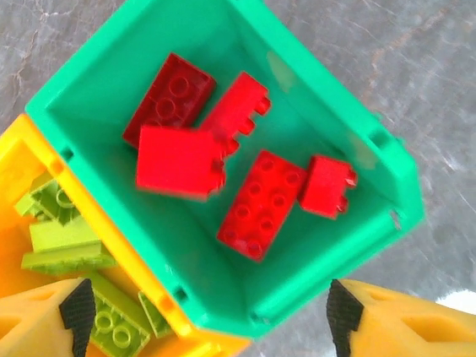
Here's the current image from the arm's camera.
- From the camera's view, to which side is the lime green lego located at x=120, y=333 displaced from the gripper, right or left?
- Left.
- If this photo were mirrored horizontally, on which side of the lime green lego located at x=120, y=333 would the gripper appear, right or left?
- Left.
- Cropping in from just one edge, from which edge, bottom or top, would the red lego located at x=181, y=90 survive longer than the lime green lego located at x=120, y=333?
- Bottom.
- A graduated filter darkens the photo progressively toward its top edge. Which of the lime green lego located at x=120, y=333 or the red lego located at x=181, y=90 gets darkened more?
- The red lego.
